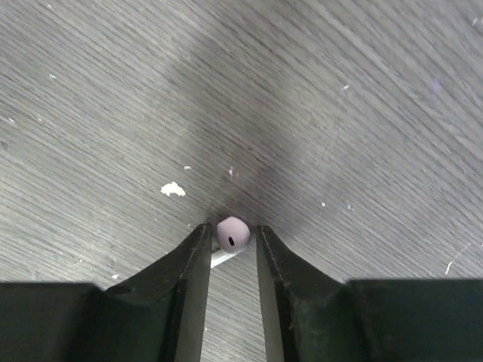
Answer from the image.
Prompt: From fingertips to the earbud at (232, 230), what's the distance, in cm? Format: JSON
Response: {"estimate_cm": 0.4}

